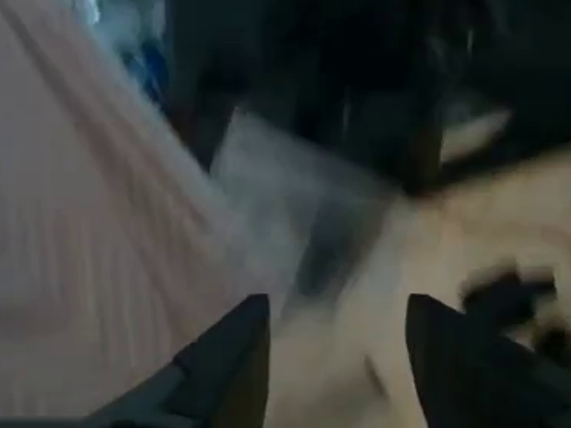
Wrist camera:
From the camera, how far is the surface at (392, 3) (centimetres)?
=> approx. 15.6 cm
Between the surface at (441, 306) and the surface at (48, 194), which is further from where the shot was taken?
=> the surface at (48, 194)
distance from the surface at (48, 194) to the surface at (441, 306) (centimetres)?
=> approx. 114.0 cm
